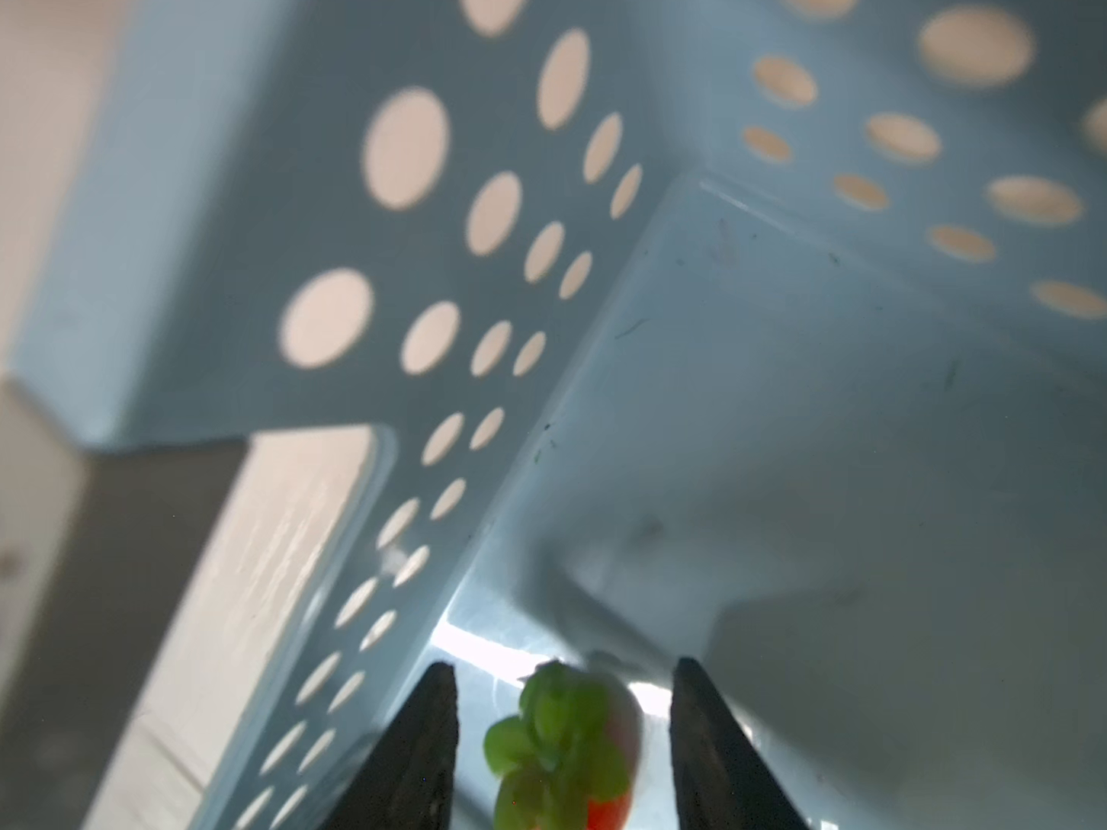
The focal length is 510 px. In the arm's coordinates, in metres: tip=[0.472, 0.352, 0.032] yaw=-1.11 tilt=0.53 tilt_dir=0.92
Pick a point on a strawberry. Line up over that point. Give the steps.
Strawberry: at (559, 751)
Spot straight below the gripper: (564, 664)
Error right in the picture ≈ 0.000 m
Error up in the picture ≈ -0.013 m
Picture right, in the arm's axes = (cos(yaw), sin(yaw)) = (cos(-1.11), sin(-1.11)) = (0.445, -0.896)
Picture up, in the arm's axes = (-sin(yaw), cos(yaw)) = (0.896, 0.445)
Move = error right × picture right + error up × picture up = 0.000 × (0.445, -0.896) + (-0.013) × (0.896, 0.445) = (-0.012, -0.006) m
Target = tip + move = (0.472, 0.352) + (-0.012, -0.006) = (0.460, 0.346) m
Length of the move = √((-0.012)² + (-0.006)²) = 0.013 m
Lined up before the move (within 0.02 m)? 0.013 < 0.02, so yes
